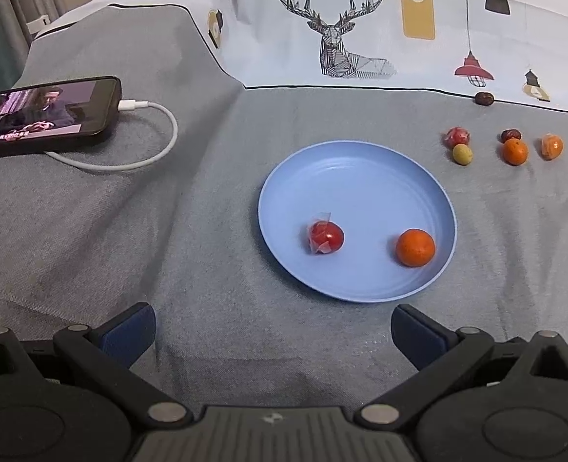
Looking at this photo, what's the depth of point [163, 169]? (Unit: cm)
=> About 29.0 cm
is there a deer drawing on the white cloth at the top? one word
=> Yes
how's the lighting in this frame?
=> The scene is evenly lit, with only soft shadows.
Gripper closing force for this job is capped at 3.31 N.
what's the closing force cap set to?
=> The closing force is capped at 3.31 N.
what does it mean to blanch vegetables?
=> Boil briefly, then chill in ice water
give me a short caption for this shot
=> A robot gripper faces a tabletop covered in grey cloth, with a plate and small fruits on it.
